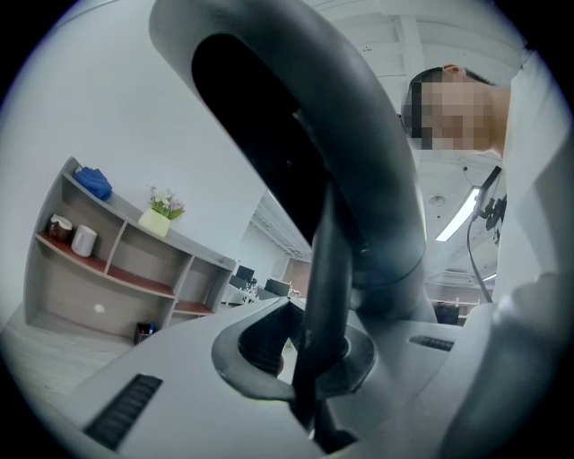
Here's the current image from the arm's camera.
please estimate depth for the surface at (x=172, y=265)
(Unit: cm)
55.6 cm

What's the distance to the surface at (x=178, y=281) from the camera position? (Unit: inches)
20.7 in

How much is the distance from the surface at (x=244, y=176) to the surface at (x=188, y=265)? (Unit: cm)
72.7 cm

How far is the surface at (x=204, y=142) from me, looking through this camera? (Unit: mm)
664 mm

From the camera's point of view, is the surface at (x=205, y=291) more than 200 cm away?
No

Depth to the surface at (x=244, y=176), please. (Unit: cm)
96.5 cm

